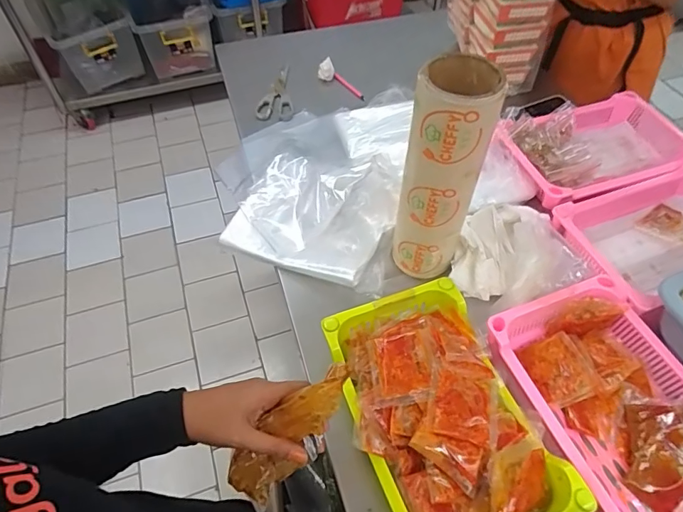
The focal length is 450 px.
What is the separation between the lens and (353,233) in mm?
710

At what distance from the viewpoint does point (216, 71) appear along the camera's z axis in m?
1.928

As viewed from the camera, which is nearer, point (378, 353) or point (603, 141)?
point (378, 353)

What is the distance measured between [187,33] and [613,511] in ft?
6.522

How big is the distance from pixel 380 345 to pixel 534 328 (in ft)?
0.746

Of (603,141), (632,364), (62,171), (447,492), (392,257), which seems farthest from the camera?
(62,171)

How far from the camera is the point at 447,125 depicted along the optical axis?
468 millimetres

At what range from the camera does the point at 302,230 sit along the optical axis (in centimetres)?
72.6

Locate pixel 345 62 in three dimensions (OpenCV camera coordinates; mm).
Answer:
(10, -483, 1132)

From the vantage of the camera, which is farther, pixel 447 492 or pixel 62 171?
pixel 62 171

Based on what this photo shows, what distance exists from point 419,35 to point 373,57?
0.394ft

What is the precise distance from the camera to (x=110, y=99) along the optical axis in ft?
6.169

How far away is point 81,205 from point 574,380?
1770 mm

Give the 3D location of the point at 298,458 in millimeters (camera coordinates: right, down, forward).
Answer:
(-39, 183, 412)

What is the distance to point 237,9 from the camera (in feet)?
5.921

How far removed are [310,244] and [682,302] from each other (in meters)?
0.496

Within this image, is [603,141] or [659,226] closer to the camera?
[659,226]

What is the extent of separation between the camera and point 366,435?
20.39 inches

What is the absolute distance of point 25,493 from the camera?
0.791 ft

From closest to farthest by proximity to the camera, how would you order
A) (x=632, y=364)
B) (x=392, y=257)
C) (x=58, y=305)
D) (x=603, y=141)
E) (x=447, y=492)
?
(x=447, y=492) < (x=632, y=364) < (x=392, y=257) < (x=603, y=141) < (x=58, y=305)

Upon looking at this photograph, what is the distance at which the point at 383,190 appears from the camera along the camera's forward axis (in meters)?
0.700

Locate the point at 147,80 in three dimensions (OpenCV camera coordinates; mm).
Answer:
(-799, -722, 1873)

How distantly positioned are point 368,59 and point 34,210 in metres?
1.370
